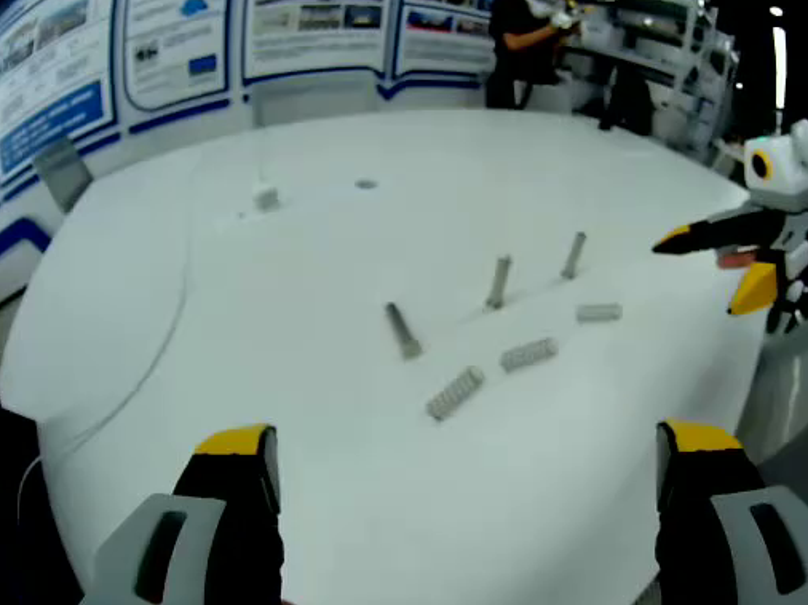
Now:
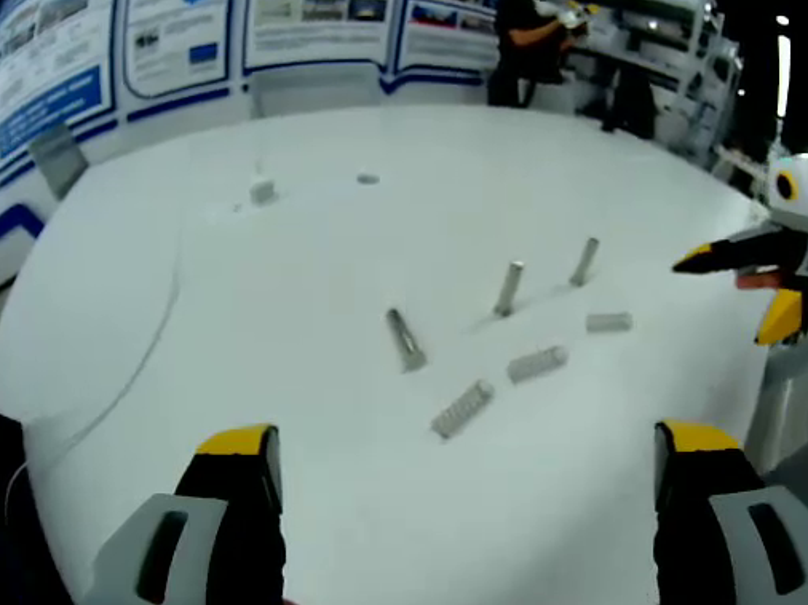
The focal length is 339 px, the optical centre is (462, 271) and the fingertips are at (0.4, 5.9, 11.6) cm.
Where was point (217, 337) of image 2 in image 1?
[226, 336]
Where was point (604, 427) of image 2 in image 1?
[594, 412]
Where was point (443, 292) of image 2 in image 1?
[437, 288]
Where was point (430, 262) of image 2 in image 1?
[425, 260]
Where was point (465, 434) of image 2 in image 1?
[458, 419]
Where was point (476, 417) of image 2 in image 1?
[469, 401]
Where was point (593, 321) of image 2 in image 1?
[583, 312]
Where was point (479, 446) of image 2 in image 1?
[473, 433]
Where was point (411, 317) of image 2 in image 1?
[408, 310]
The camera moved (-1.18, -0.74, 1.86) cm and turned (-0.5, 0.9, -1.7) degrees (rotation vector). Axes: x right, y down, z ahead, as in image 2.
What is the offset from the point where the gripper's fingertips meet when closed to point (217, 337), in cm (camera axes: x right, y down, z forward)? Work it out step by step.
Same point in image 1: (226, 336)
Lens distortion: too large to triangulate
Depth ≈ 23.2 cm
Right of the camera ≈ -21.0 cm
Down from the camera ≈ 5.7 cm
From the fingertips = (right, down, depth) − fingertips = (-21.0, 5.7, 23.2) − (0.4, 5.9, 11.6) = (-21.4, -0.2, 11.6) cm
Would the fingertips close on that exact spot? no
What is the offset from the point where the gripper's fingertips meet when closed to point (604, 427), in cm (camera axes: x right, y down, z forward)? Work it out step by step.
Same point in image 1: (594, 412)
Lens distortion: too large to triangulate
Depth ≈ 23.0 cm
Right of the camera ≈ 11.2 cm
Down from the camera ≈ 12.3 cm
From the fingertips = (right, down, depth) − fingertips = (11.2, 12.3, 23.0) − (0.4, 5.9, 11.6) = (10.8, 6.4, 11.4) cm
Would the fingertips close on that exact spot? no
